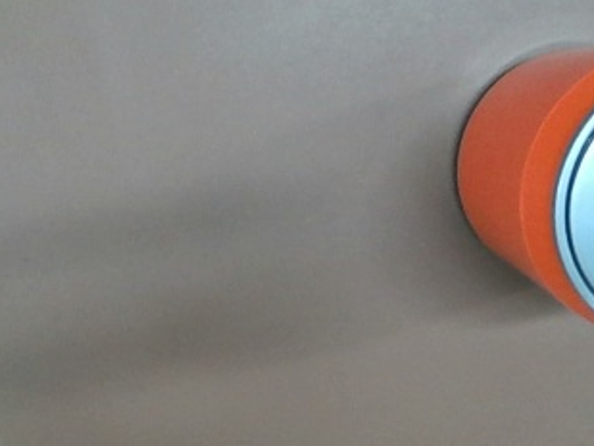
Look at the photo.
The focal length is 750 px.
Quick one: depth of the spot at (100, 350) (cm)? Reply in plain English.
The estimated depth of the spot at (100, 350) from the camera is 63.8 centimetres.
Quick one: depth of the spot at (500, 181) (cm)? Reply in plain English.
The estimated depth of the spot at (500, 181) from the camera is 49.3 centimetres.
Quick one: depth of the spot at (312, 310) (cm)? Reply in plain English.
The estimated depth of the spot at (312, 310) from the camera is 63.4 centimetres.
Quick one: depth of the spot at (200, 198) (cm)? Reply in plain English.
The estimated depth of the spot at (200, 198) from the camera is 61.4 centimetres.
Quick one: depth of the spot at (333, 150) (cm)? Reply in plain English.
The estimated depth of the spot at (333, 150) from the camera is 60.8 centimetres.
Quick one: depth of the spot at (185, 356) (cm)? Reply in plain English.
The estimated depth of the spot at (185, 356) from the camera is 64.0 centimetres.
